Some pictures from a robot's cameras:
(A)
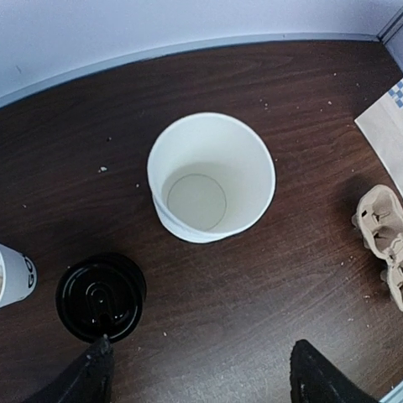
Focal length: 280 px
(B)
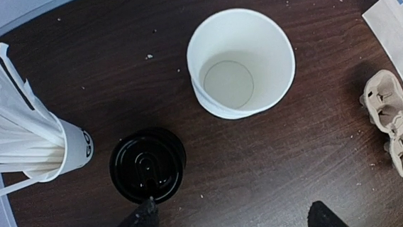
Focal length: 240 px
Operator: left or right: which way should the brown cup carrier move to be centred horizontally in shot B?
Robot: left
